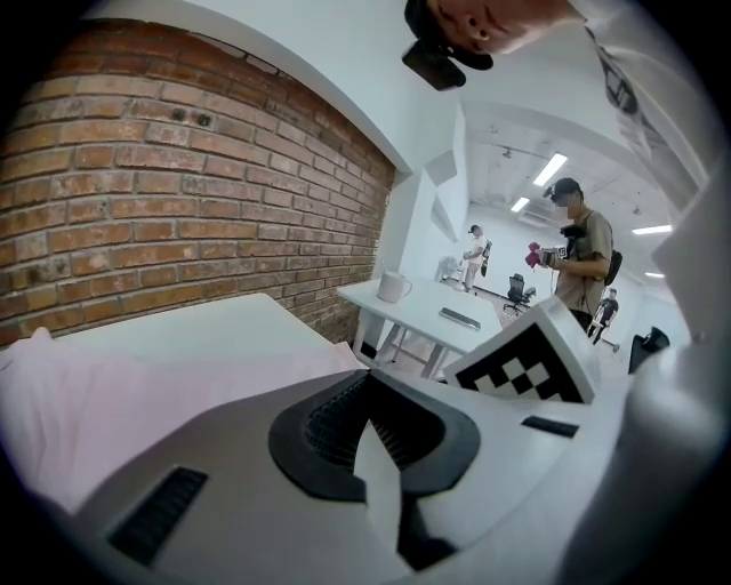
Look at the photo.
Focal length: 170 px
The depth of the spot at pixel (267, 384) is 182 millimeters.
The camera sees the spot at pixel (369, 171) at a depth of 749 millimeters.
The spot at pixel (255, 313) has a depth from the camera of 293 millimeters.
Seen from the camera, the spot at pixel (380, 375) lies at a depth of 96 millimeters.
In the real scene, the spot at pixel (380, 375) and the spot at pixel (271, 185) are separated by 563 millimeters, point to point.
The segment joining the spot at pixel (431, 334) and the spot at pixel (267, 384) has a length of 381 millimeters.
